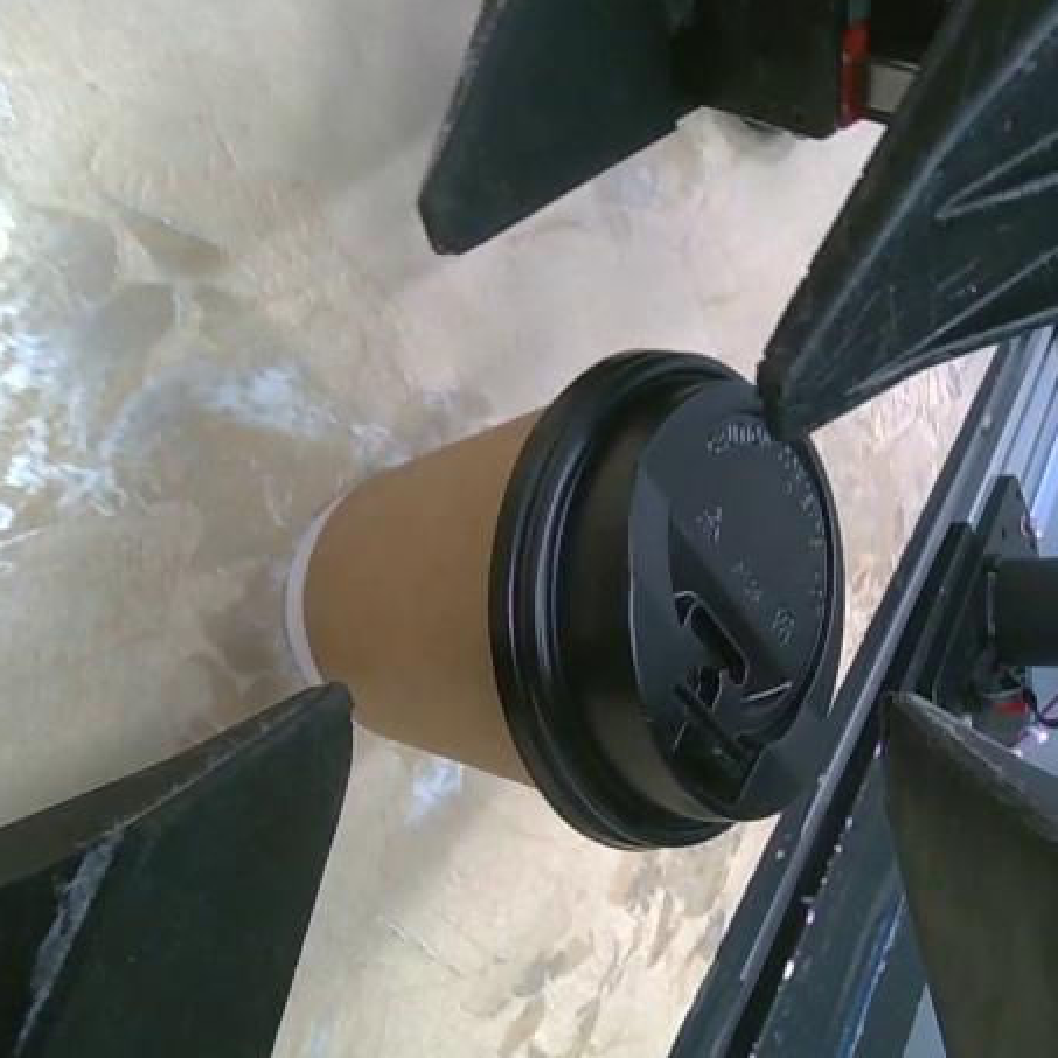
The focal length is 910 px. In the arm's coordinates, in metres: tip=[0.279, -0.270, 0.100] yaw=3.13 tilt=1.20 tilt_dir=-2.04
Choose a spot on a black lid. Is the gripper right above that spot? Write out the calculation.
Black lid: at (664, 566)
Spot straight below the gripper: (611, 711)
Error right in the picture ≈ -0.002 m
Error up in the picture ≈ 0.022 m
Picture right, in the arm's axes = (cos(yaw), sin(yaw)) = (cos(3.13), sin(3.13)) = (-1.000, 0.012)
Picture up, in the arm's axes = (-sin(yaw), cos(yaw)) = (-0.012, -1.000)
Move = error right × picture right + error up × picture up = -0.002 × (-1.000, 0.012) + 0.022 × (-0.012, -1.000) = (0.002, -0.022) m
Target = tip + move = (0.279, -0.270) + (0.002, -0.022) = (0.281, -0.292) m
Length of the move = √(0.002² + (-0.022)²) = 0.022 m
Lined up (within 0.02 m)? 0.022 ≥ 0.02, so no
